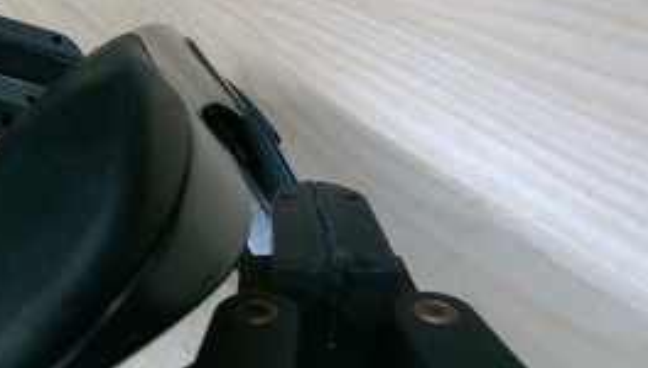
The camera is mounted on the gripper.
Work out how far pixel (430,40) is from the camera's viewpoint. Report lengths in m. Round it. Its depth is about 0.26 metres.
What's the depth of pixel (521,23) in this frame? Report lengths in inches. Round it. The depth is 10 inches.
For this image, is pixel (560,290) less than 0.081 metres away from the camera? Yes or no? no
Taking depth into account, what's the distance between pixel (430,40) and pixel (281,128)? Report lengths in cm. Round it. About 8 centimetres.
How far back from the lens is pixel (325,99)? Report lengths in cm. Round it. About 26 centimetres.
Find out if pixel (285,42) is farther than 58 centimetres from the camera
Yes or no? no
